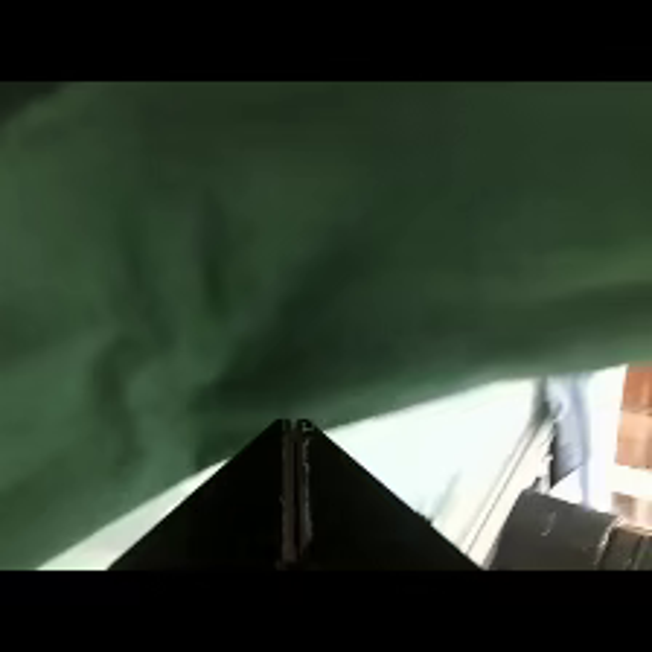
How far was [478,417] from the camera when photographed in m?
0.479

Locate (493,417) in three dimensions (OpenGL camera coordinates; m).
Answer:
(0.135, -0.058, -0.500)

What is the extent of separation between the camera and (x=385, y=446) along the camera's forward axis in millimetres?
376

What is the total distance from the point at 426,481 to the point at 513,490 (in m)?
0.135

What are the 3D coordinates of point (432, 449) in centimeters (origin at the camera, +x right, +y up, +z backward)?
(7.8, -6.9, -42.6)

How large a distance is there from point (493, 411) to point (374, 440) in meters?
0.166

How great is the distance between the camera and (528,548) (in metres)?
0.493

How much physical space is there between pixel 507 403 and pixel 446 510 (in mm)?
104

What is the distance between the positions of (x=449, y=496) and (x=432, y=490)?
32 mm

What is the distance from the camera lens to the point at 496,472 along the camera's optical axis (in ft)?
1.737

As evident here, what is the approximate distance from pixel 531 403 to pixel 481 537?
12.5cm

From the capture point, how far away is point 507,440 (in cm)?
53.5

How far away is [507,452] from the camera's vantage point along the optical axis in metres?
0.542

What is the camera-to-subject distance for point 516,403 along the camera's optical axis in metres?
0.535

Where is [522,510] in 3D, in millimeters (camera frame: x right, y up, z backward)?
(161, -128, -515)

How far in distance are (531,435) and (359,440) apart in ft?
0.904

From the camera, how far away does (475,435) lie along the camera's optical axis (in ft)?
1.571

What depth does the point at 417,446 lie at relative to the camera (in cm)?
40.8
